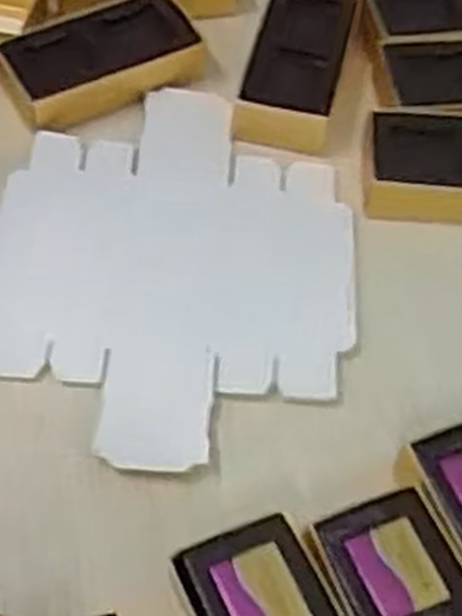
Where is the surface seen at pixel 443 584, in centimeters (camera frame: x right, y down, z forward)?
(8.9, 11.6, 45.4)

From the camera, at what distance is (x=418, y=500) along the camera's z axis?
0.473 m

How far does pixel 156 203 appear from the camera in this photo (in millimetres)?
588

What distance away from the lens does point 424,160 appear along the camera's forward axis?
58.3 cm

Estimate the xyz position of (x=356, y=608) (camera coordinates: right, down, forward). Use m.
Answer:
(0.052, 0.124, 0.445)

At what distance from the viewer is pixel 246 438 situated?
0.514 m

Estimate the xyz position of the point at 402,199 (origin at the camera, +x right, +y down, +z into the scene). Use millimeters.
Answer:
(93, -59, 587)

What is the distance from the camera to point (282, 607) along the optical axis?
0.440m

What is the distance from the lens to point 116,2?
2.090 feet

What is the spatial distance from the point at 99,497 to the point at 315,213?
20.2cm

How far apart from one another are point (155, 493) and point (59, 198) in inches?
7.14

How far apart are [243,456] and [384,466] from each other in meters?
0.069

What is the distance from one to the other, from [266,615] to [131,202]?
0.248 m

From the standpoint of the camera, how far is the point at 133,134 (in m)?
0.622

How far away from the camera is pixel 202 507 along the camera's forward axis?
497mm

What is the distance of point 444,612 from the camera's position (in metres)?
0.448
